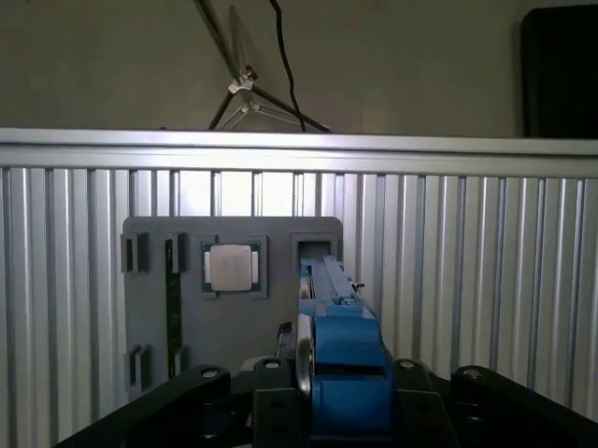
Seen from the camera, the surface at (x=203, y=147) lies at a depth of 14.0 in.
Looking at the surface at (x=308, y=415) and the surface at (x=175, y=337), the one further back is the surface at (x=175, y=337).
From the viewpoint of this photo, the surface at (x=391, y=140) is 14.2 in away.
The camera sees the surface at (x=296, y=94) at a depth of 47.4 in.
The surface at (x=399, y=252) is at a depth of 14.3 in.
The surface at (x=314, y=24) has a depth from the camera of 47.4 in.
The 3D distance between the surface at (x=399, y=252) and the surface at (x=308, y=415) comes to 10.9 in.
